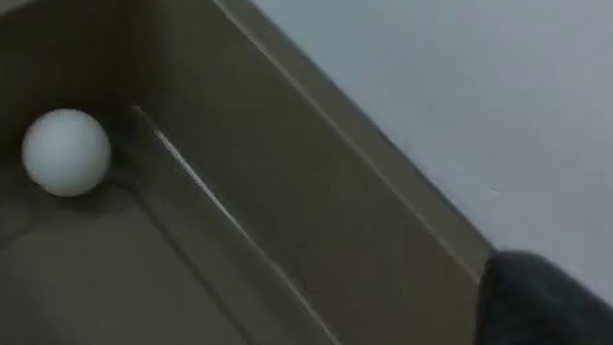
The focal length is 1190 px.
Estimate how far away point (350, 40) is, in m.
0.484
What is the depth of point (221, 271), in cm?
54.3
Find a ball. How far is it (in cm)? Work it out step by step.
Position in the image: (63, 149)
Endpoints: (66, 109), (66, 196)
Size in the image = 196 - 109 = 87 px
Real size ≈ 3.9 cm
Depth = focal length × real size / size in the image = 1190 × 3.9 / 87 = 53.3 cm
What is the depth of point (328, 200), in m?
0.503
